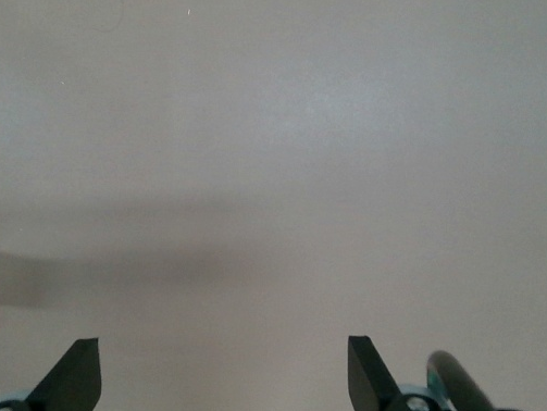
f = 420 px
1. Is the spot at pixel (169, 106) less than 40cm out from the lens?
No
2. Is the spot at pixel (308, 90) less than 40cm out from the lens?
No
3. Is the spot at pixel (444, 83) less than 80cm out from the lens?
Yes
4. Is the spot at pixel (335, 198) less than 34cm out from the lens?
No
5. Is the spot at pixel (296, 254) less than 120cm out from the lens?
Yes
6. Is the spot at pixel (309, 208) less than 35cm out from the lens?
No
